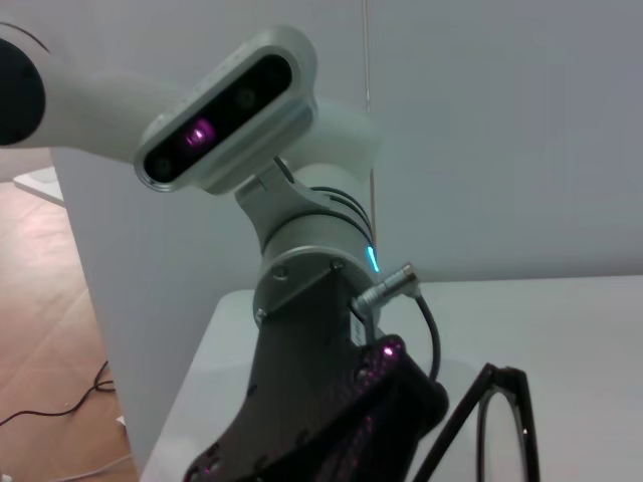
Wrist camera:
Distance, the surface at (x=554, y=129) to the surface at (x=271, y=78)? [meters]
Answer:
0.561
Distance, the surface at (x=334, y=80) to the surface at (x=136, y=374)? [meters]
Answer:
0.499
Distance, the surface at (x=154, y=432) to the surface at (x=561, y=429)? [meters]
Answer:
0.613
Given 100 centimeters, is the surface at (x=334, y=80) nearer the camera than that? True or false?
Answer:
true
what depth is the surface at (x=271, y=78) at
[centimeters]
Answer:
19.9
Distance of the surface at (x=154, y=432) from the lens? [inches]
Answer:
36.0
